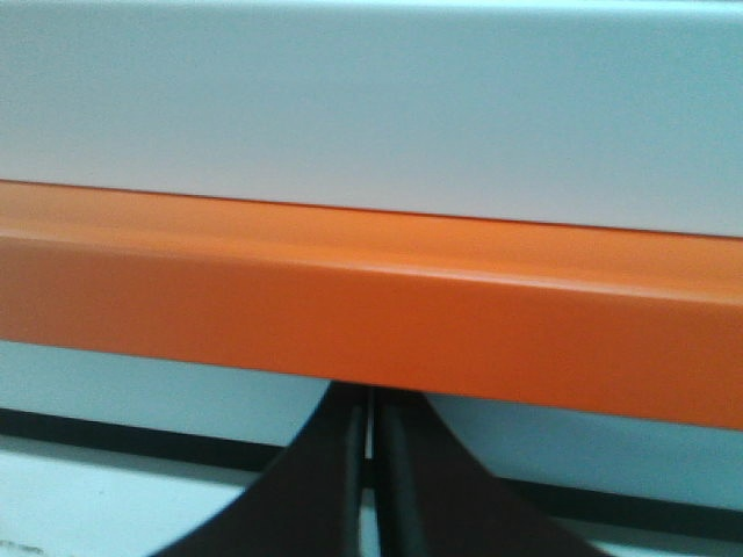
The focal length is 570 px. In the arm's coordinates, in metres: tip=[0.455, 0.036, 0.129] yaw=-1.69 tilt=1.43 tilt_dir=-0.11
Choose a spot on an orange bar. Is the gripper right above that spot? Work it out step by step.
Orange bar: pixel (372, 303)
Going straight down, the gripper lands at: (373, 403)
Offset right in the picture: about 0.000 m
Offset up in the picture: about -0.019 m, after correcting for the viewing angle (in raw pixels, the point is above the landing spot)
Picture right, in the arm's axes = (cos(yaw), sin(yaw)) = (cos(-1.69), sin(-1.69)) = (-0.119, -0.993)
Picture up, in the arm's axes = (-sin(yaw), cos(yaw)) = (0.993, -0.119)
Move = offset right * picture right + offset up * picture up = 0.000 * (-0.119, -0.993) + (-0.019) * (0.993, -0.119) = (-0.019, 0.002) m
Target = tip + move = (0.455, 0.036) + (-0.019, 0.002) = (0.436, 0.038) m
Length of the move = sqrt((-0.019)^2 + 0.002^2) = 0.019 m
Lined up (within 0.02 m)? 0.019 < 0.02, so yes
